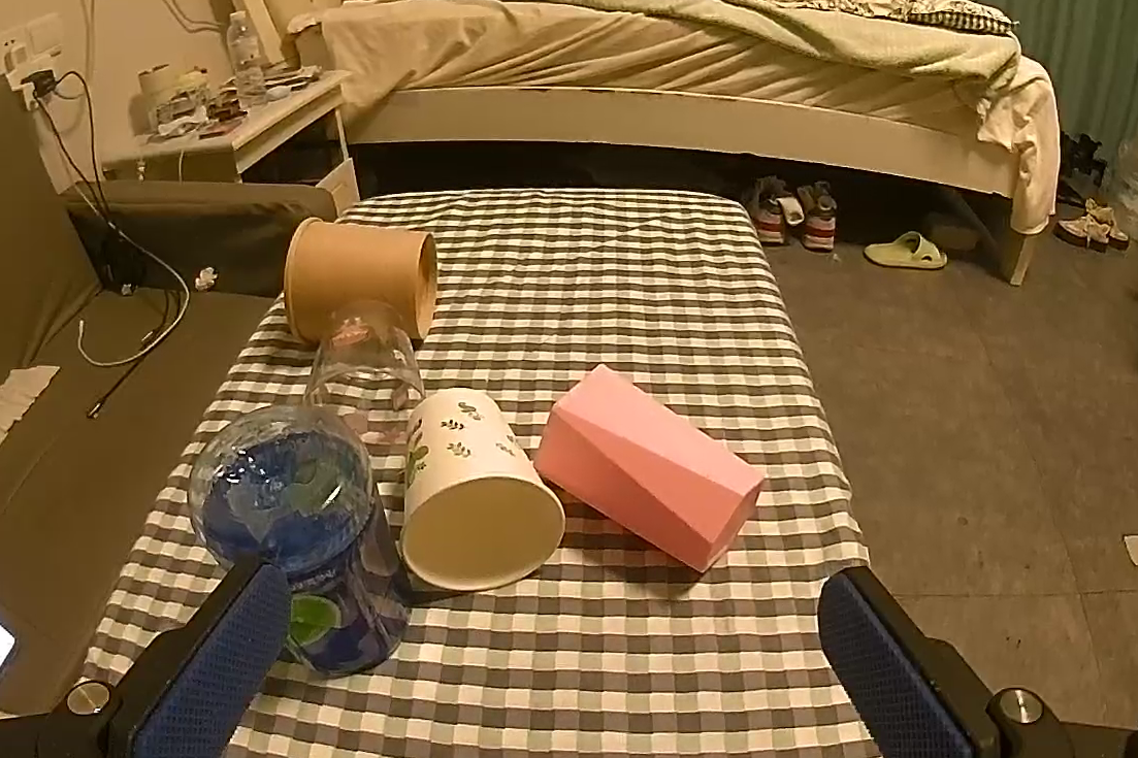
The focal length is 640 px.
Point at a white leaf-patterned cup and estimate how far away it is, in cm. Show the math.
Pixel: (476, 505)
Edges: (405, 486), (556, 496)
Size in pixels = √((556 − 405)² + (496 − 486)²) = 151 px
Actual size ≈ 6.4 cm
Distance from the camera = focal length × actual size / size in pixels = 640 × 6.4 / 151 = 27.1 cm
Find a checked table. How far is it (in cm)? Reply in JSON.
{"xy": [558, 722], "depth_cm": 23.7}
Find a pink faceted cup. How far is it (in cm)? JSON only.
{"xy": [646, 469], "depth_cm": 27.6}
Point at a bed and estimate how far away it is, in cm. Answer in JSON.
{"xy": [661, 41], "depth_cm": 126.5}
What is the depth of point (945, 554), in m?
0.840
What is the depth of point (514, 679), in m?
0.253
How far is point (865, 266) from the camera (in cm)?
147.0
